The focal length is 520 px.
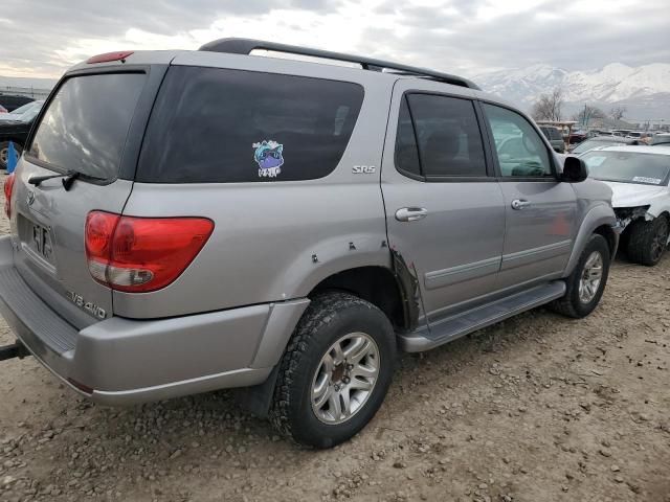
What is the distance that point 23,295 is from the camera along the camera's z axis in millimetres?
2629

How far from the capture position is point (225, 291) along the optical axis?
2.11 meters

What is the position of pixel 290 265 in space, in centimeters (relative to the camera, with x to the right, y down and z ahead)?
(-19, 6, 229)

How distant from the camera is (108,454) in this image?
8.52 feet

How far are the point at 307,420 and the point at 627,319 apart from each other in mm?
3591

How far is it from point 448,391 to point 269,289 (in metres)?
1.65

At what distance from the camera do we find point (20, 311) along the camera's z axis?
97.9 inches

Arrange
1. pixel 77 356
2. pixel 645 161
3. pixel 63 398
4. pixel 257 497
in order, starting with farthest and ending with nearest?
pixel 645 161 > pixel 63 398 > pixel 257 497 > pixel 77 356

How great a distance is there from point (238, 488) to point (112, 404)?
0.76 m

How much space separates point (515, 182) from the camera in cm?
358

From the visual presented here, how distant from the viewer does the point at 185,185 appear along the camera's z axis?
6.70 feet

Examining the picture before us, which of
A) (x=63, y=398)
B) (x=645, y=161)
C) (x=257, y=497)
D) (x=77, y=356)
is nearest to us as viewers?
(x=77, y=356)

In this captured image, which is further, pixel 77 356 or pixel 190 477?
pixel 190 477

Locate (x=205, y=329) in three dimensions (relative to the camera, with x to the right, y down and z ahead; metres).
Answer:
(-0.52, 0.32, 2.08)

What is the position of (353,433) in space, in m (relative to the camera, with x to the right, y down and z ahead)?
(0.10, 0.96, 2.74)

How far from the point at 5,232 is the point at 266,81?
572 centimetres

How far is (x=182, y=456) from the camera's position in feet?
8.60

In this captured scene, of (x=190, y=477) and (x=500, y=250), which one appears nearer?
(x=190, y=477)

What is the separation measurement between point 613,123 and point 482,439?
85398 mm

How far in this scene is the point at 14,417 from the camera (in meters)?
2.85

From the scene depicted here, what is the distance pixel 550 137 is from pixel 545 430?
69.2 feet

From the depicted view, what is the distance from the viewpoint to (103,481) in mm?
2410
